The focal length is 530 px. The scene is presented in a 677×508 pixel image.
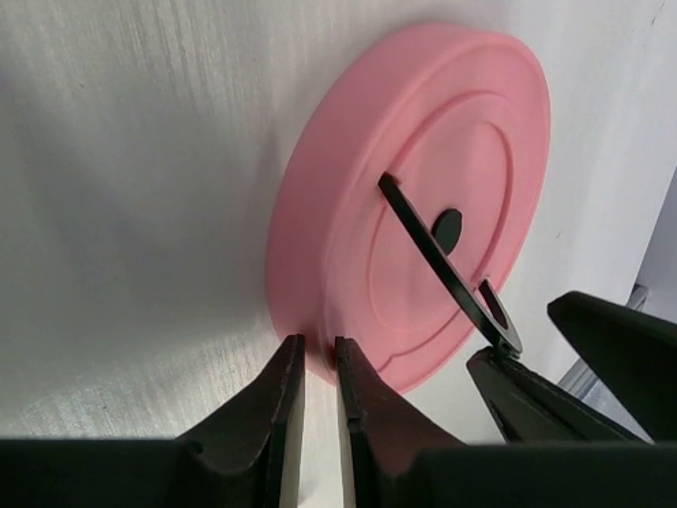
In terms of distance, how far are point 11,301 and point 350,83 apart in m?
0.090

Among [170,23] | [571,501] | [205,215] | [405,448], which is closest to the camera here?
[571,501]

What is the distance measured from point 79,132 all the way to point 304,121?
2.16 inches

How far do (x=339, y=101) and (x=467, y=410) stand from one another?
0.775 ft

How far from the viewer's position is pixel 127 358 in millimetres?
120

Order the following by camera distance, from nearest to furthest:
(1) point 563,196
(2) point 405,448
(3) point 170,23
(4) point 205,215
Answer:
(2) point 405,448
(3) point 170,23
(4) point 205,215
(1) point 563,196

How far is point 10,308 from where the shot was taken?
97mm

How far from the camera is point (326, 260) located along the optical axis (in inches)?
5.19

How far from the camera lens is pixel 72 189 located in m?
0.097

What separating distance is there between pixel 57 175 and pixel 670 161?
0.485 meters

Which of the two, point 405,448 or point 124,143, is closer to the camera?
point 405,448

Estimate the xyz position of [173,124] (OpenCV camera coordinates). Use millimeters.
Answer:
(-33, -26, 108)

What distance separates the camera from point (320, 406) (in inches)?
7.43

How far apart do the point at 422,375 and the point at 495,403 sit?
5.4 centimetres

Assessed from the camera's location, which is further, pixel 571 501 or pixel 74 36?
pixel 74 36

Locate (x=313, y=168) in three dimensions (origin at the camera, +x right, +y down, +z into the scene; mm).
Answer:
(-6, -21, 131)

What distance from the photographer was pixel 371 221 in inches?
5.60

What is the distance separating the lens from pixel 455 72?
5.52 inches

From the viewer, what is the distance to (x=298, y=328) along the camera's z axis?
14.6cm

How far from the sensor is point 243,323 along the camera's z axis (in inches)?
5.65

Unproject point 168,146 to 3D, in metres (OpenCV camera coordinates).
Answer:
(-0.035, -0.022, 0.109)

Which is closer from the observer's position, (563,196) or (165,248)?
(165,248)

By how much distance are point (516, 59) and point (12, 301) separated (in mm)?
144
